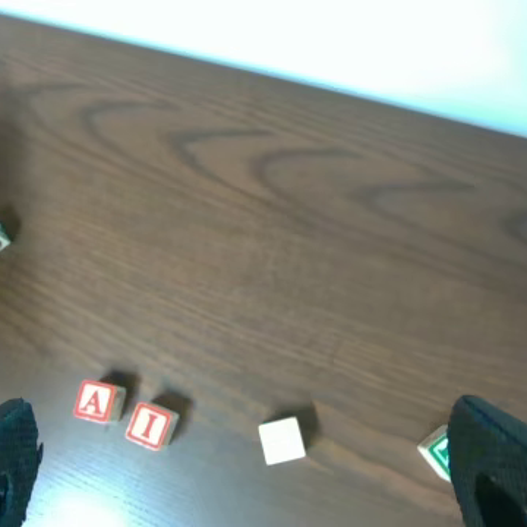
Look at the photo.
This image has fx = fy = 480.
Measured across, the block at column 280, row 434 comes to 3.1 centimeters.
The cube at column 154, row 419 measures 3.6 centimeters across.
The Euclidean distance from the block at column 280, row 434 to the cube at column 154, row 419 measures 10.2 centimeters.
